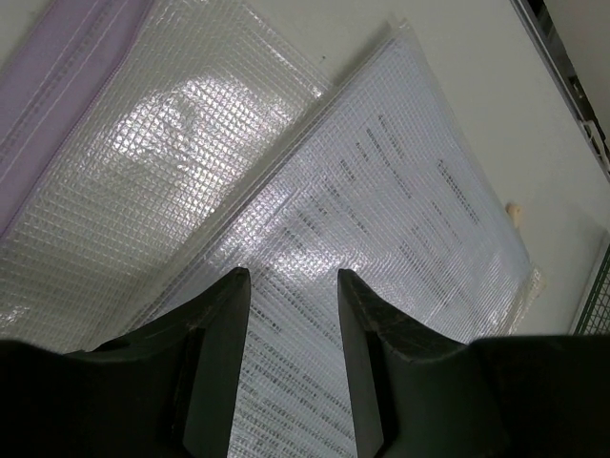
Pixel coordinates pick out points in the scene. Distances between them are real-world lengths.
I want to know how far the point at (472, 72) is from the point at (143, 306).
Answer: roughly 25.5 cm
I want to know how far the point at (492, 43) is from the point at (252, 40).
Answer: roughly 19.5 cm
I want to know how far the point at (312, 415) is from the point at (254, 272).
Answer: roughly 8.9 cm
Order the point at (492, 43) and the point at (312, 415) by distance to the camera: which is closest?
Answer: the point at (312, 415)
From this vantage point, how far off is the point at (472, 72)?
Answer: roughly 25.9 cm
